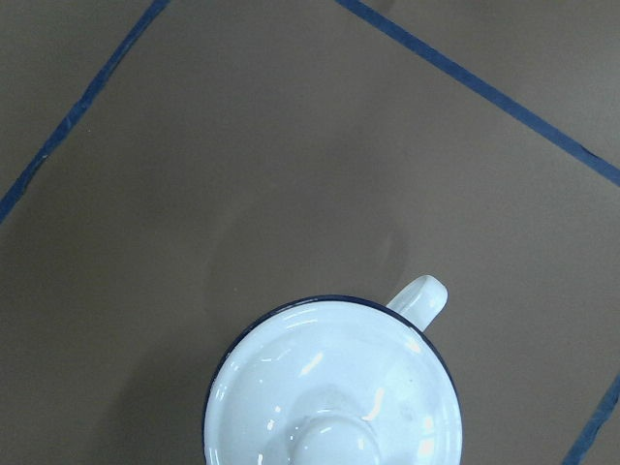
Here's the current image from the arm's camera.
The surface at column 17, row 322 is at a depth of 29.5 cm.
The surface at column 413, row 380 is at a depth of 18.0 cm.
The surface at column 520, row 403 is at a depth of 28.3 cm.
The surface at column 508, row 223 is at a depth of 29.4 cm.
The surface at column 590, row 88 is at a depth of 30.1 cm.
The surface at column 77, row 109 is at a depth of 30.9 cm.
